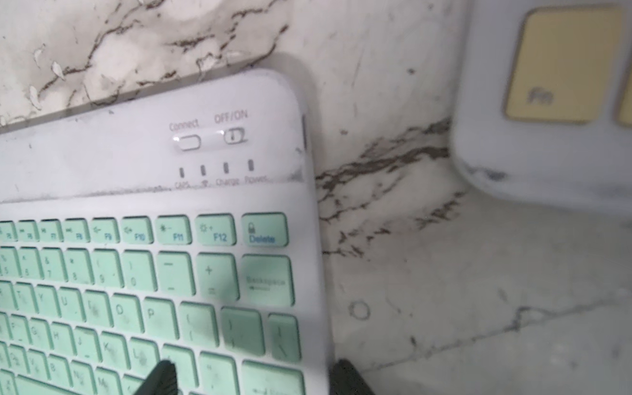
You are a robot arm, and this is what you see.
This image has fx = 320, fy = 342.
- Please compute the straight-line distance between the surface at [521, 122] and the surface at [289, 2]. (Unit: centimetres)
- ~6.0 centimeters
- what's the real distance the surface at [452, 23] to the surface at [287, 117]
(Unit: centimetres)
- ~4.0 centimeters
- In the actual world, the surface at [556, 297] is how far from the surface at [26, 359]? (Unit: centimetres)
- ~21.1 centimeters
